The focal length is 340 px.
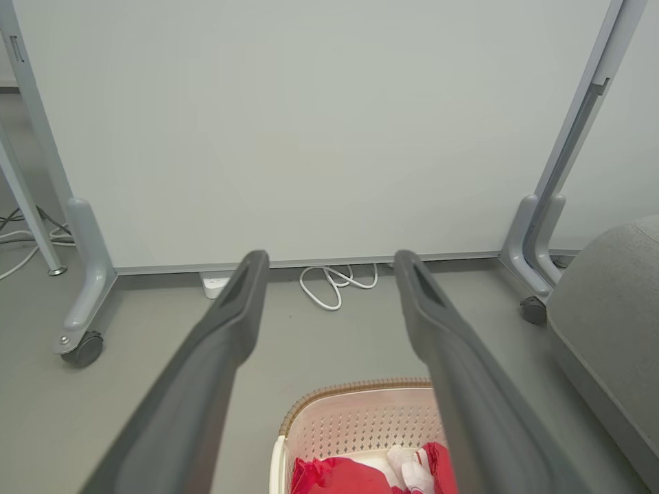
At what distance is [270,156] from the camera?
0.626 m

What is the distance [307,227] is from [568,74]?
59.5 centimetres

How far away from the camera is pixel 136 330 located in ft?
2.252

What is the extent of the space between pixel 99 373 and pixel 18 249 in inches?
21.14

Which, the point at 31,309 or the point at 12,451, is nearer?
the point at 12,451

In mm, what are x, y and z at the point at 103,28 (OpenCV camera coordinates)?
(-331, -321, 479)

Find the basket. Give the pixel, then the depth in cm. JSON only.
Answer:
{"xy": [357, 402], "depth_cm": 45.0}

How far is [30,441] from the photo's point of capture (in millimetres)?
506

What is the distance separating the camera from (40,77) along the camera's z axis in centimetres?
50.4

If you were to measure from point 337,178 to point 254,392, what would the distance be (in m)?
0.422

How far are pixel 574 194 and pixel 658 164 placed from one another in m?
0.219

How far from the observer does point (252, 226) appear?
70.5 centimetres

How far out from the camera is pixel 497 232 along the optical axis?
0.812 meters

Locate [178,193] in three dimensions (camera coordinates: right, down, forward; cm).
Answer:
(-28.6, -10.2, 64.5)

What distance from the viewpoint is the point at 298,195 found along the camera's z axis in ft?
2.229

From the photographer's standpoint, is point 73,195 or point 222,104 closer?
point 222,104

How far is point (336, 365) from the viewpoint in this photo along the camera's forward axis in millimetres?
646

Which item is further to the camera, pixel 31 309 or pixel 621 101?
pixel 31 309
